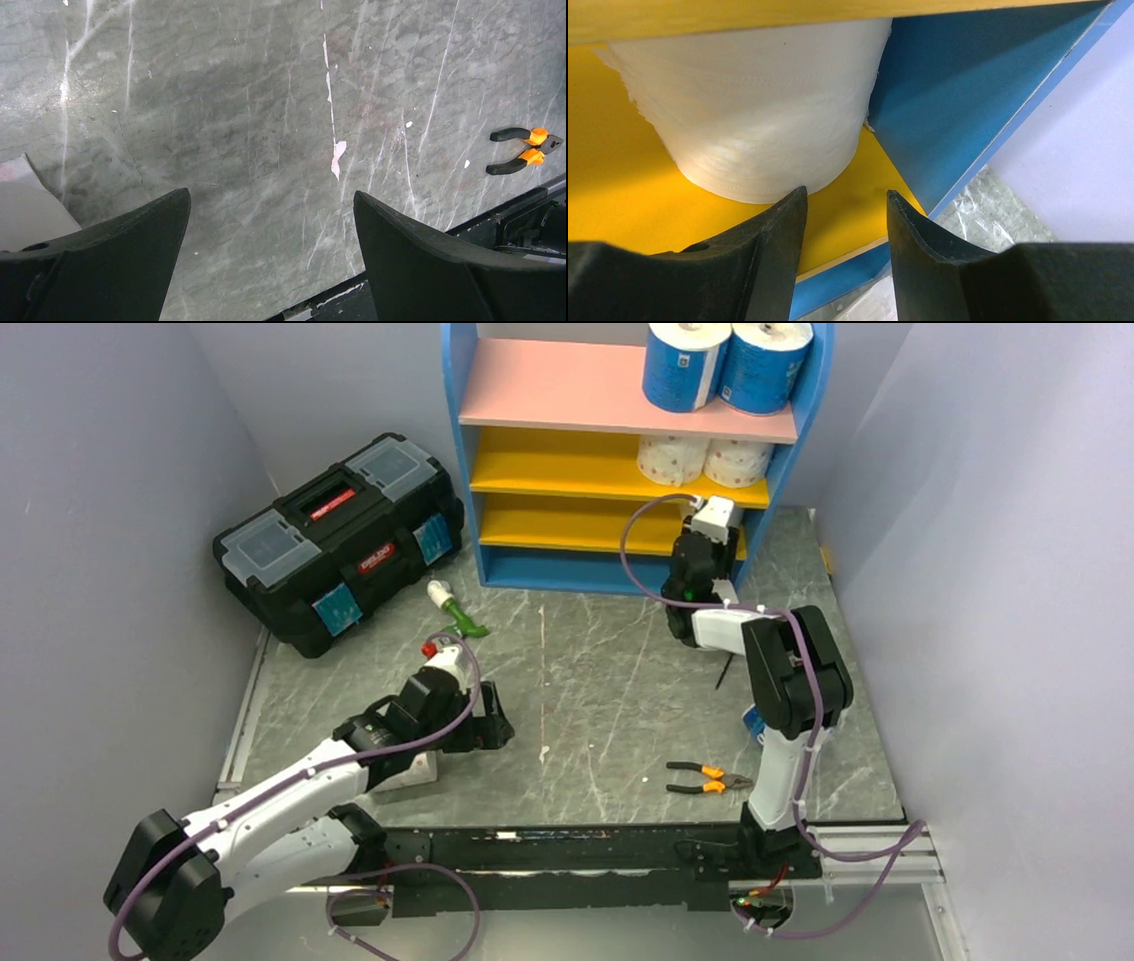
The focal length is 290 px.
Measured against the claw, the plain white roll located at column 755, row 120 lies left.
